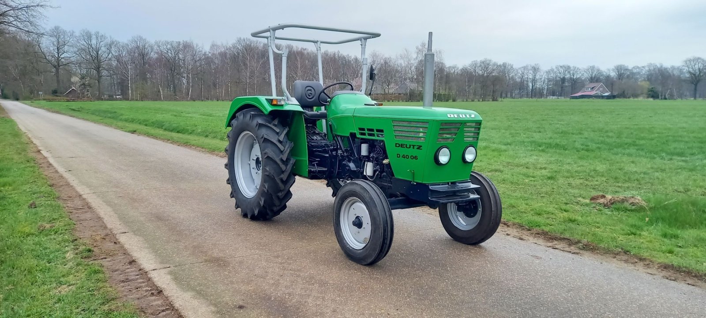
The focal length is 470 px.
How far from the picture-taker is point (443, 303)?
3.45 m

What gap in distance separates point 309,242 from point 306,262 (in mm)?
575

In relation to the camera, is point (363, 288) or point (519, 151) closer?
point (363, 288)

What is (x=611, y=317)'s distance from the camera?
128 inches

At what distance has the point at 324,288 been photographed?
12.0 ft

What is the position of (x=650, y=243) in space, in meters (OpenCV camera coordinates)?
(3.03, 0.86, 4.83)

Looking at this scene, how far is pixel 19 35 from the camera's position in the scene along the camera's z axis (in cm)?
2972

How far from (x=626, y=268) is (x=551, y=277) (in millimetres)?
808

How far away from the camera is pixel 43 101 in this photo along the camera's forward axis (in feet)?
199

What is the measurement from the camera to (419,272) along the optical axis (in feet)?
13.3

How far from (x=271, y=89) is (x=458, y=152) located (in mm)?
2638

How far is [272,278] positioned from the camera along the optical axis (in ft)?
12.6

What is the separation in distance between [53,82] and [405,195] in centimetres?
8755

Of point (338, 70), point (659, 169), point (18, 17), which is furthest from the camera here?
point (18, 17)

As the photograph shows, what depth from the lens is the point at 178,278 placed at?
3791mm

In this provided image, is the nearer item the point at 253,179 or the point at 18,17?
the point at 253,179

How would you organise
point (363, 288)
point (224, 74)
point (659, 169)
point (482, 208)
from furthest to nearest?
point (224, 74) > point (659, 169) > point (482, 208) > point (363, 288)

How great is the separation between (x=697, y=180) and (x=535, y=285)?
6.44 m

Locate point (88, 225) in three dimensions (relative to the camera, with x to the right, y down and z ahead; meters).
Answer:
(-2.90, 0.73, 5.21)

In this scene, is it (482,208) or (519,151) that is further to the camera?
(519,151)

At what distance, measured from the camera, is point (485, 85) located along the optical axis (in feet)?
253

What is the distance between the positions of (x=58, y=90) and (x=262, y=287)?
86.2 meters

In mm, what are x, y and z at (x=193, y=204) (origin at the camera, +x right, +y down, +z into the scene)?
(-2113, 605, 6281)
